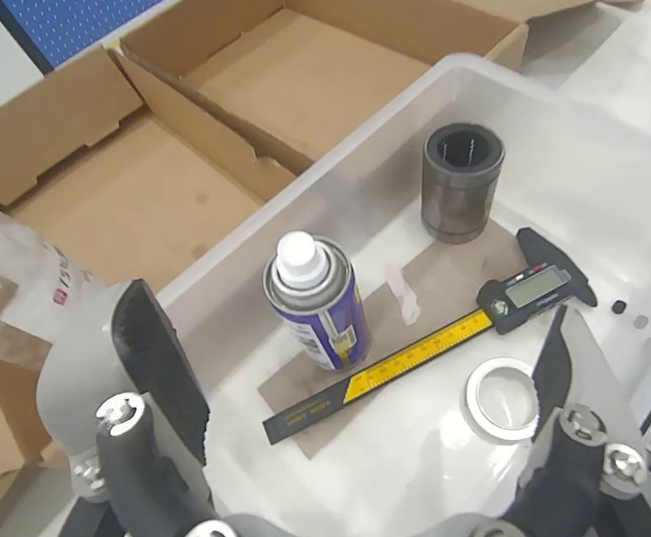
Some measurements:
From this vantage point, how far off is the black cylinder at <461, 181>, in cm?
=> 24.2cm
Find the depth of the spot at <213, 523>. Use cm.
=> 6.3cm
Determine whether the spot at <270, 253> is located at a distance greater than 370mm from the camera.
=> no
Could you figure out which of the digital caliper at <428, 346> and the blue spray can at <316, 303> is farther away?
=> the digital caliper
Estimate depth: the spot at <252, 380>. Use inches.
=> 10.7in
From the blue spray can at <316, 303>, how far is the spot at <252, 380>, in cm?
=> 11.5cm
